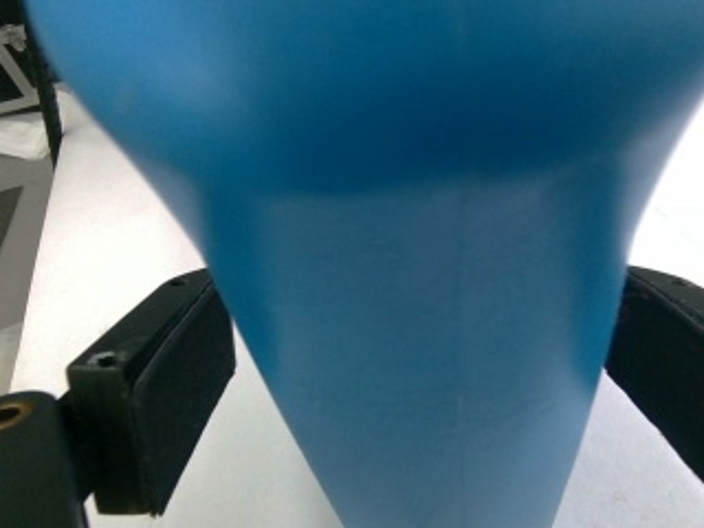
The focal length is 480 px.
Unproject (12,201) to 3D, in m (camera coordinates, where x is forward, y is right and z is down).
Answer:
(1.544, -1.065, -0.197)

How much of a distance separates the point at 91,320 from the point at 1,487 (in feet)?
0.652

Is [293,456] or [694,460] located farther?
[293,456]

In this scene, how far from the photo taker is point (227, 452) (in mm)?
176

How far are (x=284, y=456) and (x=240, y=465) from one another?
1.6 cm

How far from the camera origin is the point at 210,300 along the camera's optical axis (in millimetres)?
89

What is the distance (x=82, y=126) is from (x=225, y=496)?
0.316 meters

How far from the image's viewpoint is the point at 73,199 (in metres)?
0.303

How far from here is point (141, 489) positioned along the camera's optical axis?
69mm

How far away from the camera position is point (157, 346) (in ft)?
0.241

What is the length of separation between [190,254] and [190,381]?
0.594 ft

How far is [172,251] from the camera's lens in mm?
255

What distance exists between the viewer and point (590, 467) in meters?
0.151

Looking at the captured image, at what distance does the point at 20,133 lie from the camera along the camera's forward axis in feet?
5.639

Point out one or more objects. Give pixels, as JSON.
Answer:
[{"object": "bottle", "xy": [405, 166]}]

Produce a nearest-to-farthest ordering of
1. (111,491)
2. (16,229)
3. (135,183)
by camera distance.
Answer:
(111,491) < (135,183) < (16,229)

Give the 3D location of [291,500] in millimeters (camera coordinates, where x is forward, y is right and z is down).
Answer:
(160, -20, 79)

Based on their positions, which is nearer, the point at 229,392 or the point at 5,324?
the point at 229,392
